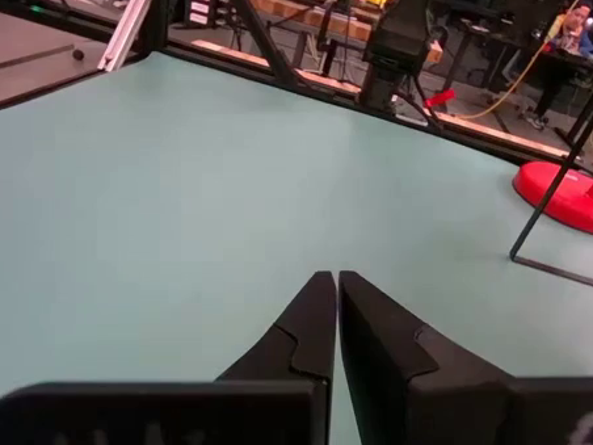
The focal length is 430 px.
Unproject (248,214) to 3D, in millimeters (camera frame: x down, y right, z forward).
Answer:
(-7, -41, 374)

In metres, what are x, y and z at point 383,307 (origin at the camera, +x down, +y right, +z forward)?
(0.017, 0.017, 0.085)

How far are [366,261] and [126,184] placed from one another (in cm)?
21.3

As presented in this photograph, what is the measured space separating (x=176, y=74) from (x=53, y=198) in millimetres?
356

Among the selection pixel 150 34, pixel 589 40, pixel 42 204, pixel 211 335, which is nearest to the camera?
pixel 211 335

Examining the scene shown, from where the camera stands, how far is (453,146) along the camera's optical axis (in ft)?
2.12

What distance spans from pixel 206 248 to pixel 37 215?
0.12m

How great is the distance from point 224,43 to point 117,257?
547 mm

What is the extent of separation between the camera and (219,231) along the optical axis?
34.5 cm

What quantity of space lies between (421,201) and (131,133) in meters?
0.32

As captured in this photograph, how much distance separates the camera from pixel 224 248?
33.0 centimetres

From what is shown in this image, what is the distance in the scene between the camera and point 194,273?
0.985ft

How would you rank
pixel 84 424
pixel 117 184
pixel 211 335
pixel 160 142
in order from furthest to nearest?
1. pixel 160 142
2. pixel 117 184
3. pixel 211 335
4. pixel 84 424

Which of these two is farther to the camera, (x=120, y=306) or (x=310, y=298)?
(x=120, y=306)

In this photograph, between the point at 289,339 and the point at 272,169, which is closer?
the point at 289,339

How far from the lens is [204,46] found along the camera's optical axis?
0.71m

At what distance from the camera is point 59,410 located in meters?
0.04

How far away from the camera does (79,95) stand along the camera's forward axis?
1.612 feet

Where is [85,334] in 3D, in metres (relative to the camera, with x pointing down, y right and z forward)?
(0.062, -0.117, 0.240)

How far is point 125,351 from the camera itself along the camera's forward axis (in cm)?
23.7

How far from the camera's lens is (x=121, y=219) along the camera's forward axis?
0.33 m

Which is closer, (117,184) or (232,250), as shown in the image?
(232,250)

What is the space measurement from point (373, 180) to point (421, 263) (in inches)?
5.55
